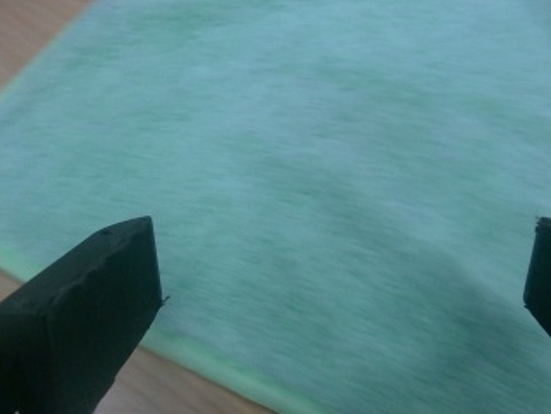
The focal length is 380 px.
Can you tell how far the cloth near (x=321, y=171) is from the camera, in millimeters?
144

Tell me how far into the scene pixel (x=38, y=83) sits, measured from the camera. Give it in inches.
7.4

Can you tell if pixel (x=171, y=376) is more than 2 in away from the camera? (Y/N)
Y.

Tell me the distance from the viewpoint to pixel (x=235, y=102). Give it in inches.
6.5

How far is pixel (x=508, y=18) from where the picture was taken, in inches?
6.7

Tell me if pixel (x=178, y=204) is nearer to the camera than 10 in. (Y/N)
Y.

